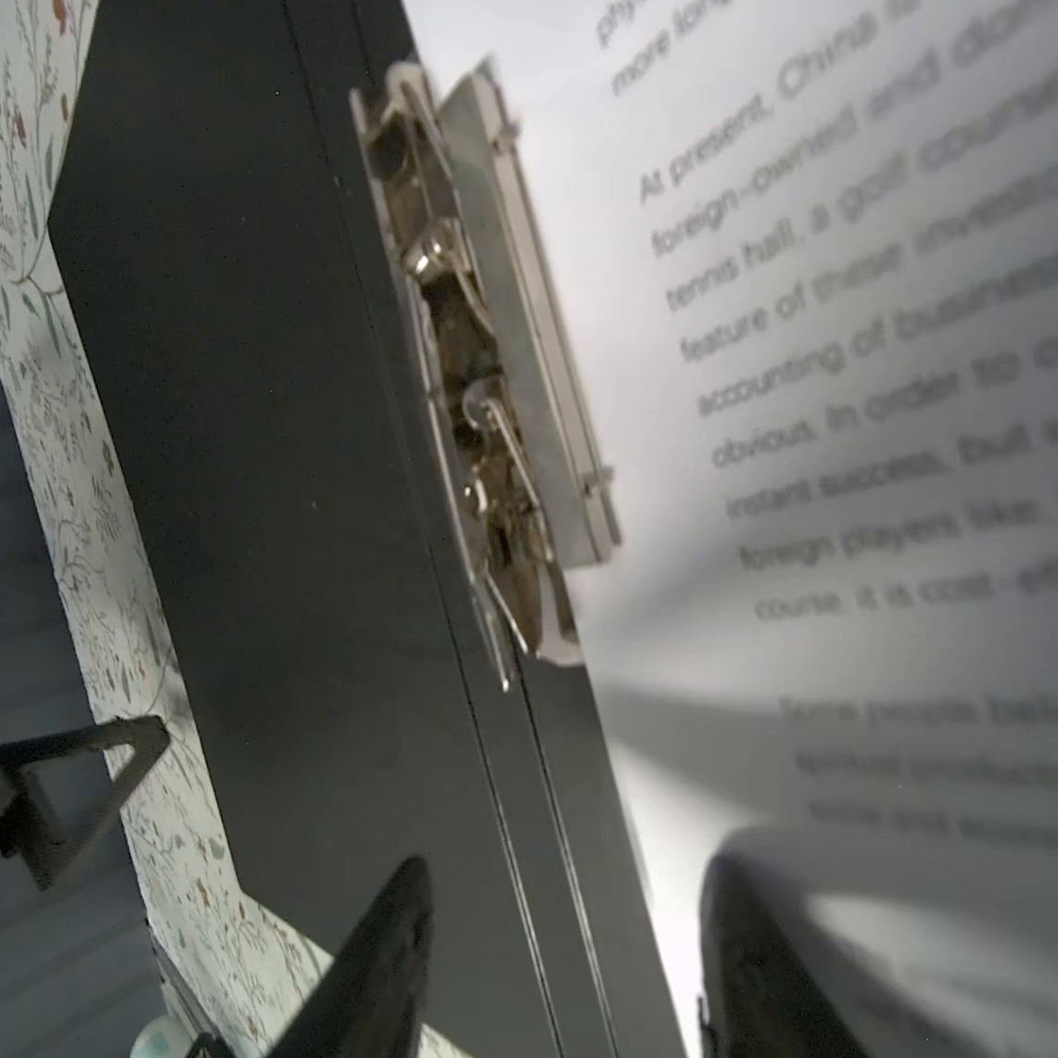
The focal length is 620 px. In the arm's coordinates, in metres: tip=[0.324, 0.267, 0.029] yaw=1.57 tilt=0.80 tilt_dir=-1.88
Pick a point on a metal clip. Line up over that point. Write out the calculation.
Metal clip: pixel (522, 475)
Spot straight below the gripper: (648, 820)
Error right in the picture ≈ -0.023 m
Error up in the picture ≈ 0.055 m
Picture right, in the arm's axes = (cos(yaw), sin(yaw)) = (cos(1.57), sin(1.57)) = (0.001, 1.000)
Picture up, in the arm's axes = (-sin(yaw), cos(yaw)) = (-1.000, 0.001)
Move = error right * picture right + error up * picture up = -0.023 * (0.001, 1.000) + 0.055 * (-1.000, 0.001) = (-0.055, -0.023) m
New position = tip + move = (0.324, 0.267) + (-0.055, -0.023) = (0.269, 0.244) m
Length of the move = sqrt((-0.055)^2 + (-0.023)^2) = 0.060 m
Already lined up (within 0.02 m)? 0.060 >= 0.02, so no
